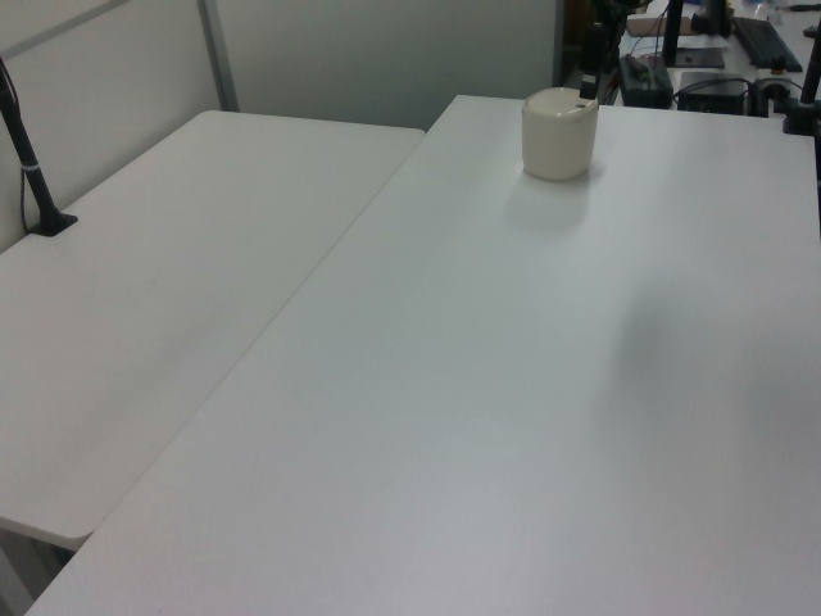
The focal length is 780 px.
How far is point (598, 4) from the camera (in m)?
0.962
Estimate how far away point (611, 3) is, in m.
0.954
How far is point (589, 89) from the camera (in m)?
1.009
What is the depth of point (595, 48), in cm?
96.0
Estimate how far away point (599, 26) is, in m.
0.949
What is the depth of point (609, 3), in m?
0.954
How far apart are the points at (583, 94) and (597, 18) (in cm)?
9.4
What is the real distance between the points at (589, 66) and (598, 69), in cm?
1.3
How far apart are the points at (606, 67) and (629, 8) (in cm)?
13.0
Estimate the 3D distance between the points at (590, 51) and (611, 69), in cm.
13.3
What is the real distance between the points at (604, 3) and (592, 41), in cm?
4.8
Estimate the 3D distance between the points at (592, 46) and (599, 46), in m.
0.009
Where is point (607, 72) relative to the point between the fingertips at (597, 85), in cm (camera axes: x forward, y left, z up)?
2.8, -2.1, 2.6
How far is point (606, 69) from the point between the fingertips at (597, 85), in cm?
4.4
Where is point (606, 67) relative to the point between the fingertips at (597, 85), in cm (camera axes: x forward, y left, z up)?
2.5, -1.8, 3.2
